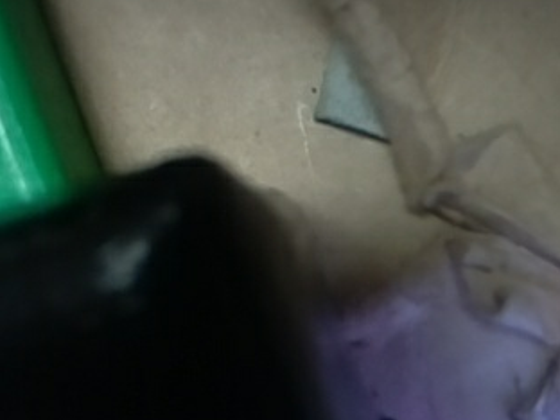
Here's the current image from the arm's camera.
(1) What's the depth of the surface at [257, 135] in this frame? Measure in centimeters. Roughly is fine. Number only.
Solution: 6
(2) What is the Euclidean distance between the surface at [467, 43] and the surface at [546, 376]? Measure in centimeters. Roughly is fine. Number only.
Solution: 3
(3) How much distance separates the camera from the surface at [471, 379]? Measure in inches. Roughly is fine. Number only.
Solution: 2
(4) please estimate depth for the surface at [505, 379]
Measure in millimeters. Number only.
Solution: 57
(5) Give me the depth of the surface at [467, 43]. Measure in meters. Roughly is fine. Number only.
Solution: 0.06
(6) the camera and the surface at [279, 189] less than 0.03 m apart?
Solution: no
